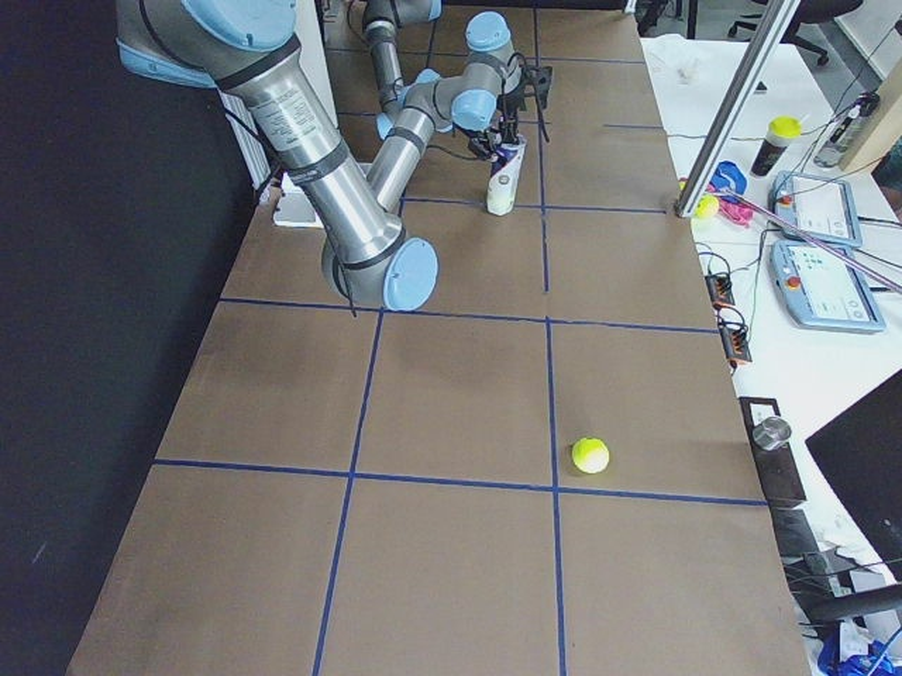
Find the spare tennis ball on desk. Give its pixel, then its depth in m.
(708, 207), 1.551 m
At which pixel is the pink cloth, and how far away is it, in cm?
(740, 213), 157.4 cm
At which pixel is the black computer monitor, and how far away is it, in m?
(863, 445), 0.874 m
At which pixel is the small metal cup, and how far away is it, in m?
(773, 433), 1.085 m
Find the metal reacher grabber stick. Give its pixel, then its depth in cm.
(773, 217), 155.9 cm
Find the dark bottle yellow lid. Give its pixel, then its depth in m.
(782, 130), 1.564 m
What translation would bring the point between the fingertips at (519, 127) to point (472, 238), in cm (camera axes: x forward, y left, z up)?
15.9, 10.4, -23.6
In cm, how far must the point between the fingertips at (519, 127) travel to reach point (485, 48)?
31.5
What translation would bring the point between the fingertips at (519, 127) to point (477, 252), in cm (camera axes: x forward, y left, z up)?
12.7, 9.4, -27.9
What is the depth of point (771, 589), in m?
0.906
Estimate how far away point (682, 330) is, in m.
1.218
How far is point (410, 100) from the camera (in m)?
1.026
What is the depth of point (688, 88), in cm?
200.4
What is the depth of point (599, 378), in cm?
114.8
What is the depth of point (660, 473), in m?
1.025
